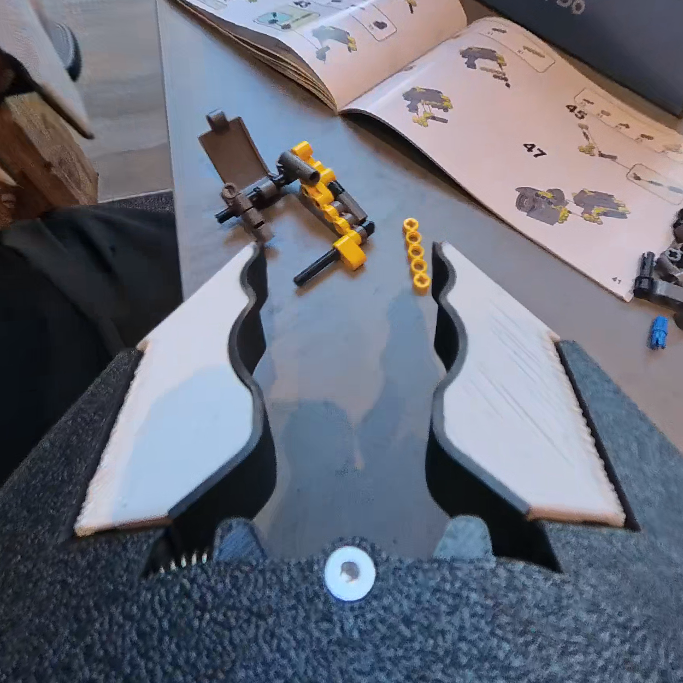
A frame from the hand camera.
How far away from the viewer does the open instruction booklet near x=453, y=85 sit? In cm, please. 23 cm.
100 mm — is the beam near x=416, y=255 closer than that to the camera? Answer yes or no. No.
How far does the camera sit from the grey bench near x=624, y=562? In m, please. 0.06 m.
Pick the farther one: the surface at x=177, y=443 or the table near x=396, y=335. The table near x=396, y=335.
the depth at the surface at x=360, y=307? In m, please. 0.19 m.
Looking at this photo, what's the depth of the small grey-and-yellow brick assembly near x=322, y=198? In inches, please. 8 in.
